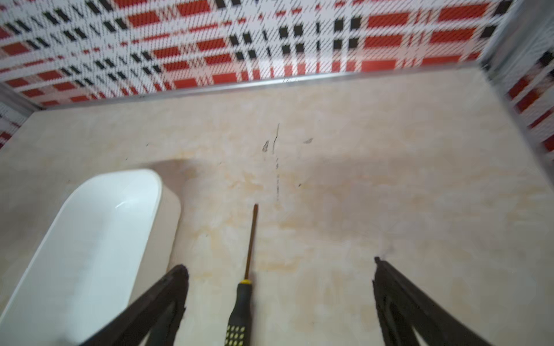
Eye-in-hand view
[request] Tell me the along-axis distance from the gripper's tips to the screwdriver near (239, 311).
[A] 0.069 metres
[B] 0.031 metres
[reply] A
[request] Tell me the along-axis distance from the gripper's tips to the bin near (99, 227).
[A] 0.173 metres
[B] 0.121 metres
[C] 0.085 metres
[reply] A
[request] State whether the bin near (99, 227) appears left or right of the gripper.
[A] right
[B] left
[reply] B
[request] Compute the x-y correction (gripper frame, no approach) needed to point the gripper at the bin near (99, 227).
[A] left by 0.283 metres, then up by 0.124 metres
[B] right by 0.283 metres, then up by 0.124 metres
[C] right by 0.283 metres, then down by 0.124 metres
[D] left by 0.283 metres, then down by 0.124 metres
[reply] D
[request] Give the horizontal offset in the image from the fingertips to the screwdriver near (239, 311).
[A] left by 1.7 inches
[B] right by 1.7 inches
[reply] A
